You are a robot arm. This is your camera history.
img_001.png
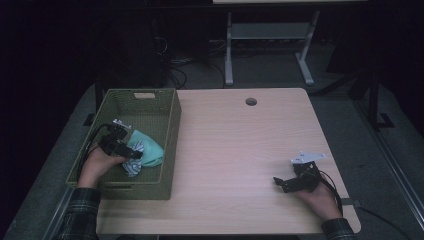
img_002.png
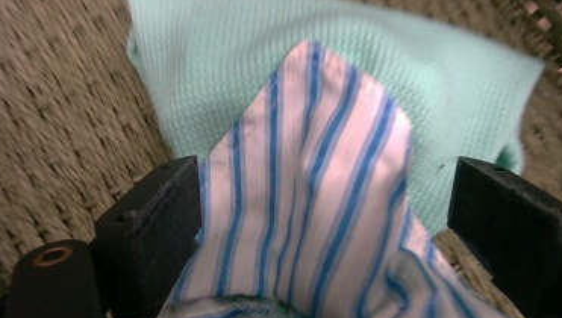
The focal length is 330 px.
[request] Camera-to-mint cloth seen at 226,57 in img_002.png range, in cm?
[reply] 12.8 centimetres.
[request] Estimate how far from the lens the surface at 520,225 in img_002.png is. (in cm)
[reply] 6.9 centimetres.
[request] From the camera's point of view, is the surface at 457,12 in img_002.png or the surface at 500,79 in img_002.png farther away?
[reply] The surface at 457,12 in img_002.png.
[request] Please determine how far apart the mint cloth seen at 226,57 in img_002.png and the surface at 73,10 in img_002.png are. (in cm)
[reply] 8.1 centimetres.
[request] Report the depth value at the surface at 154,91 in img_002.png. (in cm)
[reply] 13.6 centimetres.
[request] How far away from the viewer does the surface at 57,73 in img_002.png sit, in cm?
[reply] 14.7 centimetres.
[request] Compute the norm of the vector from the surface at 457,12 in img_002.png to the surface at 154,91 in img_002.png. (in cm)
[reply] 14.6 centimetres.
